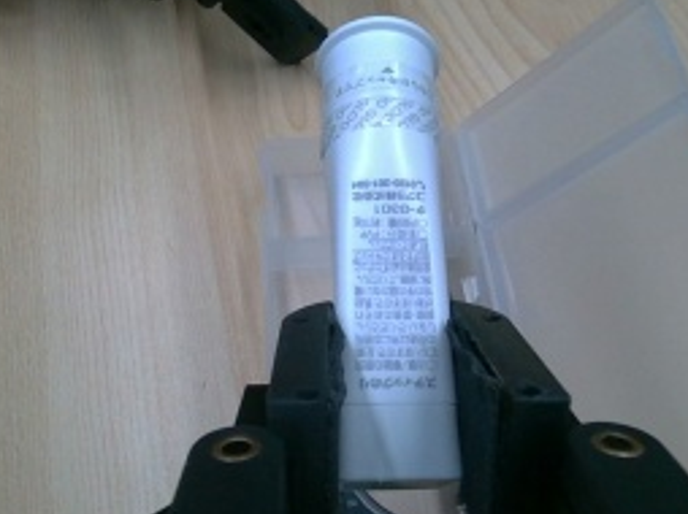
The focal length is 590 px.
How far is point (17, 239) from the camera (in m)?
0.22
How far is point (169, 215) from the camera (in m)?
0.22
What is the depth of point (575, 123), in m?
0.18
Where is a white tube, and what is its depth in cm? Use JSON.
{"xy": [402, 328], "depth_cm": 9.5}
